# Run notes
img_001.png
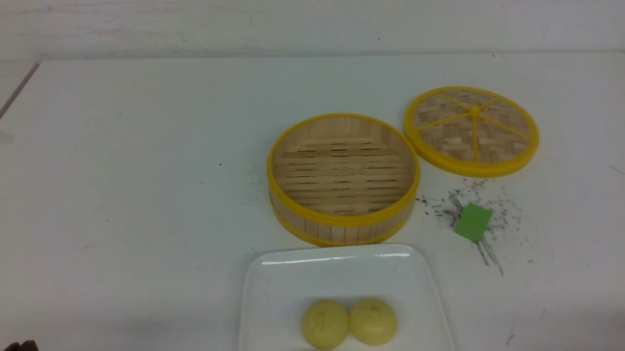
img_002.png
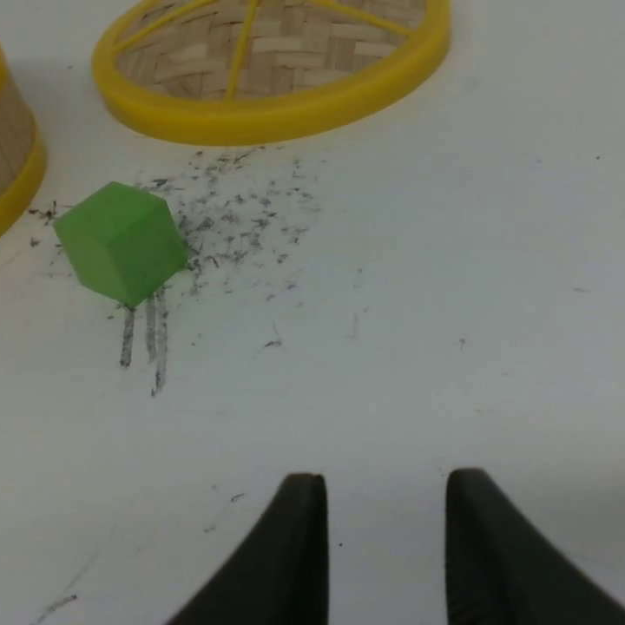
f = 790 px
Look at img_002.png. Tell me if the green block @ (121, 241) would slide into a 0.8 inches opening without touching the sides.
Nope
